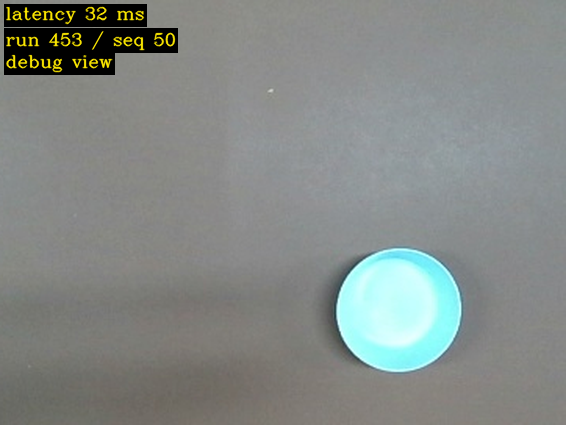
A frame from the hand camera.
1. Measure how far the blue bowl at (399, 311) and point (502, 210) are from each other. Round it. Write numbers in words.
Fifteen centimetres.
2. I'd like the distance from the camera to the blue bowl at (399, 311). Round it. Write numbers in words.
Sixty centimetres.
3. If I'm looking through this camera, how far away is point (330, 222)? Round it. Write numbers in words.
Sixty-one centimetres.
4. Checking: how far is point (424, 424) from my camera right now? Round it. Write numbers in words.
Sixty-one centimetres.
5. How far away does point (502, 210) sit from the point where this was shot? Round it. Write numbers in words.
Sixty centimetres.
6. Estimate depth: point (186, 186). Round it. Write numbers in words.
Sixty-two centimetres.
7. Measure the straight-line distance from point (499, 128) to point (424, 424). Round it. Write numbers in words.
Thirty-one centimetres.
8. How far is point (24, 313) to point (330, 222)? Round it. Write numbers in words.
Thirty-three centimetres.
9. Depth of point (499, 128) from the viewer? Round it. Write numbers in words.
Sixty centimetres.
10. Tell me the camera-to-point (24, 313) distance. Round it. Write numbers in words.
Sixty-three centimetres.
